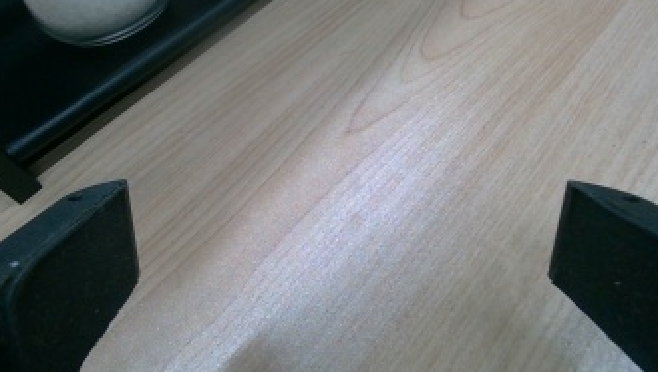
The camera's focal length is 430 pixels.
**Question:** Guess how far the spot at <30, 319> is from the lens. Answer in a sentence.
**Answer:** I'd say 5.9 centimetres.

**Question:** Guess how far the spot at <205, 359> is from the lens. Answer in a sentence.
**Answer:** I'd say 11.3 centimetres.

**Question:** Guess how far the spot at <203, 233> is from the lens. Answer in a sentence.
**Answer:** I'd say 13.7 centimetres.

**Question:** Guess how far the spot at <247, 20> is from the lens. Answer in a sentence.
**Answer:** I'd say 20.5 centimetres.

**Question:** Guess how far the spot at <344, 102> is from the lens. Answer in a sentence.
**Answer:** I'd say 16.1 centimetres.

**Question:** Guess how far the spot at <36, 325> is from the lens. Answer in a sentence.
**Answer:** I'd say 6.0 centimetres.

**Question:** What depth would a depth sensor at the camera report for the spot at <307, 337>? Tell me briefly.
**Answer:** Somewhere near 11.3 centimetres.

